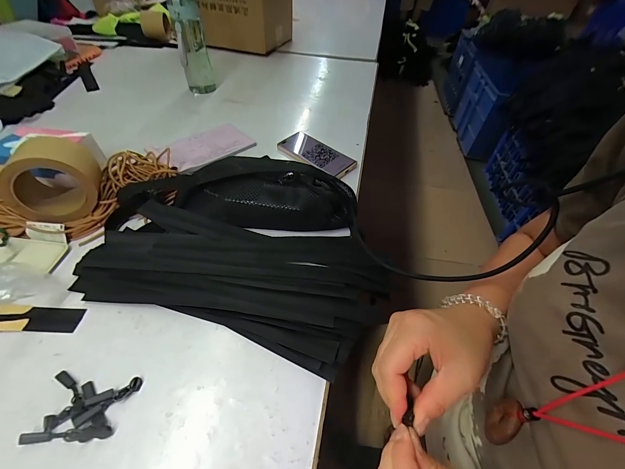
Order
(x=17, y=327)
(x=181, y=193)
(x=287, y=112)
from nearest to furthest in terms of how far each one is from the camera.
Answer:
(x=17, y=327) < (x=181, y=193) < (x=287, y=112)

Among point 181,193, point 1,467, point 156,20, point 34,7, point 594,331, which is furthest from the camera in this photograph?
point 34,7

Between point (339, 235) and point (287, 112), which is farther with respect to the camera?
point (287, 112)

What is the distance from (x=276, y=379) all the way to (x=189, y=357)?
4.10 inches

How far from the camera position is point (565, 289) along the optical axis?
20.5 centimetres

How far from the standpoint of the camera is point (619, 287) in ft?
0.59

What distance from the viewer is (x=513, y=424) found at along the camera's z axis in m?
0.21

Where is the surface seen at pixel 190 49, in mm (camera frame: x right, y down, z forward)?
(-294, -443, 672)

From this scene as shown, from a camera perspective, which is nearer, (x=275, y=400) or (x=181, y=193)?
(x=275, y=400)

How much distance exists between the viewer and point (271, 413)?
0.953ft

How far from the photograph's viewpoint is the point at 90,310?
34.9 centimetres

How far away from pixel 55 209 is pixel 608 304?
62.9 cm

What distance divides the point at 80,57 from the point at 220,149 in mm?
659

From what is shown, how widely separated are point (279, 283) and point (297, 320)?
0.06m

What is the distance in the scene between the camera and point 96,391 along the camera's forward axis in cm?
29.2

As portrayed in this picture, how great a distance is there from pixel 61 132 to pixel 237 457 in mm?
572

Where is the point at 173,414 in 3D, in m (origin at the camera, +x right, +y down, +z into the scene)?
(-0.142, 0.183, 0.285)

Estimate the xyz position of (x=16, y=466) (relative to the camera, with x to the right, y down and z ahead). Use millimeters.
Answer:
(-266, 209, 252)

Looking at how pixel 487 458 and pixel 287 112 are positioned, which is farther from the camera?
pixel 287 112

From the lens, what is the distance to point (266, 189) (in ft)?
1.45

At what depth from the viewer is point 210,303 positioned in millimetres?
350

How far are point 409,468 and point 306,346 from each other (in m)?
0.16

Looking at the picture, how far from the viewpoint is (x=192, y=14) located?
2.028 ft
